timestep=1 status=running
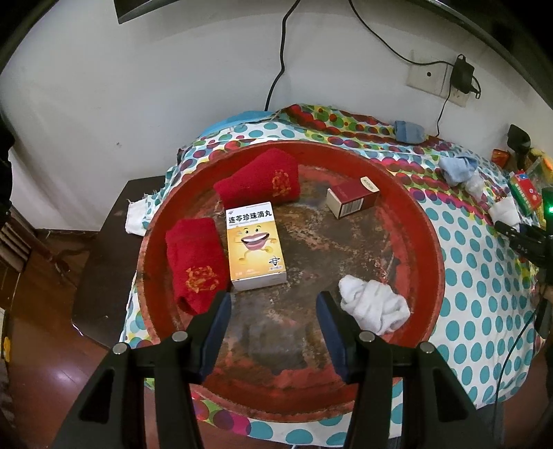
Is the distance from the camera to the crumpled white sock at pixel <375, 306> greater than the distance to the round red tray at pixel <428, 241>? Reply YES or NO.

NO

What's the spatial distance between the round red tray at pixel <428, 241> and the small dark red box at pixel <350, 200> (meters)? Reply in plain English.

Going straight from the round red tray at pixel <428, 241> to the small dark red box at pixel <350, 200> covers 0.103 m.

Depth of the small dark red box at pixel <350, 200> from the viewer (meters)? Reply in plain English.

Relative to the camera, the small dark red box at pixel <350, 200> sits at a depth of 0.228 m.

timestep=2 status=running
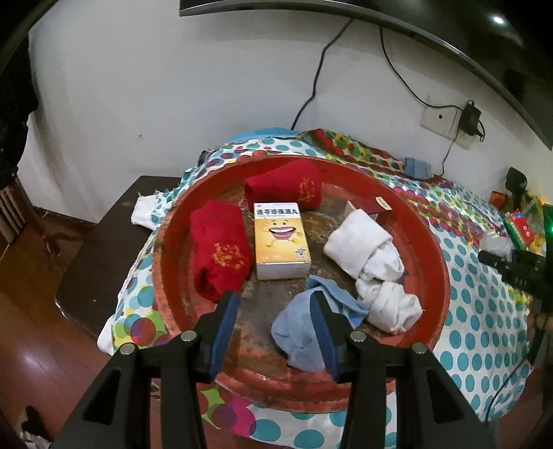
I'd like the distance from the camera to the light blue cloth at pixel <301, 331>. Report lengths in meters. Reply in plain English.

The camera's distance to the light blue cloth at pixel <301, 331> comes out to 0.141 m.

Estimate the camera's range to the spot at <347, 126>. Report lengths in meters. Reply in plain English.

The spot at <347, 126> is at a depth of 0.400 m.

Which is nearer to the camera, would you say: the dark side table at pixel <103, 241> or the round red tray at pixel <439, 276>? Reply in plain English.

Comparing the dark side table at pixel <103, 241> and the round red tray at pixel <439, 276>, the smaller distance from the camera belongs to the round red tray.

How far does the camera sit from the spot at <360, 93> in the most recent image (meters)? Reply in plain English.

By my estimate, the spot at <360, 93> in the most recent image is 0.338 m from the camera.

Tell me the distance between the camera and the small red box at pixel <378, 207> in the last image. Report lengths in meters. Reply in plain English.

By my estimate, the small red box at pixel <378, 207> in the last image is 0.257 m from the camera.

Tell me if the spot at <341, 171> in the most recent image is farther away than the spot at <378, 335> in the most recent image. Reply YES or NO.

YES

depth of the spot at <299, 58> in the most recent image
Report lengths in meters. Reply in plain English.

The camera sees the spot at <299, 58> in the most recent image at a depth of 0.310 m.

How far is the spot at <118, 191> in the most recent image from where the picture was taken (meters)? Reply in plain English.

The estimated depth of the spot at <118, 191> in the most recent image from the camera is 0.683 m.

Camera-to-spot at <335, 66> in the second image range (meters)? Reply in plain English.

By my estimate, the spot at <335, 66> in the second image is 0.308 m from the camera.

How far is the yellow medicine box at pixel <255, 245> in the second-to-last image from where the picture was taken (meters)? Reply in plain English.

From the lens, the yellow medicine box at pixel <255, 245> in the second-to-last image is about 0.202 m away.

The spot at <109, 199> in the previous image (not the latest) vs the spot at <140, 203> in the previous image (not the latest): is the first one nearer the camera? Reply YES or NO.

NO

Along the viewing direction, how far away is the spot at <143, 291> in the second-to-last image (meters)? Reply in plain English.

The camera's distance to the spot at <143, 291> in the second-to-last image comes out to 0.172 m.

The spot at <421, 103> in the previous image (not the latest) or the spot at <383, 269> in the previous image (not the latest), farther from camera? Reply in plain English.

Of the two, the spot at <421, 103> in the previous image (not the latest) and the spot at <383, 269> in the previous image (not the latest), the farther is the spot at <421, 103> in the previous image (not the latest).

